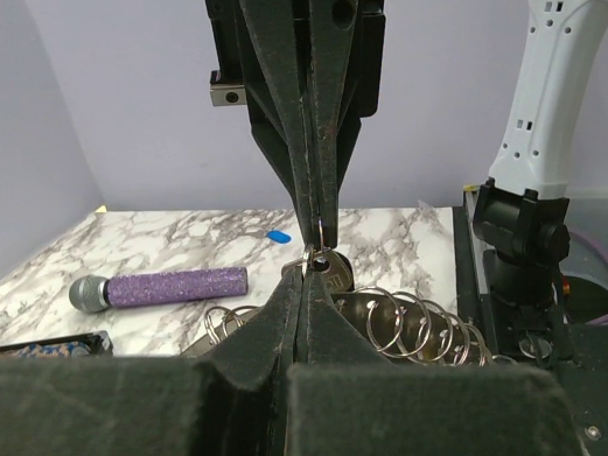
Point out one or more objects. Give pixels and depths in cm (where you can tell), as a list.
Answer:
- purple microphone (169, 286): 61.2 cm
- silver key (335, 272)

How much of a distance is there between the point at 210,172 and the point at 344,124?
2.372 ft

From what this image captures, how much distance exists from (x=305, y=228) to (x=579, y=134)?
692mm

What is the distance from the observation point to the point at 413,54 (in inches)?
27.73

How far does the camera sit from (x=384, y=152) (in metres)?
0.794

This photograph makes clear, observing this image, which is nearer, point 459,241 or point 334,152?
point 334,152

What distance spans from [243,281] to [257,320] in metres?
0.517

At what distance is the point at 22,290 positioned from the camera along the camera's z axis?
0.719 m

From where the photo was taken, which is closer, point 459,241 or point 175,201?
point 459,241

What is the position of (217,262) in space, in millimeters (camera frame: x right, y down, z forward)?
(-131, 53, 707)

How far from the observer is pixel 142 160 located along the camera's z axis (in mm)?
925

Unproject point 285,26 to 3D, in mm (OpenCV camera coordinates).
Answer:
(-6, -69, 156)

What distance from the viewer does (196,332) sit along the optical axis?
56.9 centimetres

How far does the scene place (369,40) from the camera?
0.631 feet

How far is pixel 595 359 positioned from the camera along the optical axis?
0.434 meters

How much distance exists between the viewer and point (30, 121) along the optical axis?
2.700 feet

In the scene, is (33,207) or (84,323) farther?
(33,207)

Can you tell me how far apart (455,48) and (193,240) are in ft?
1.719
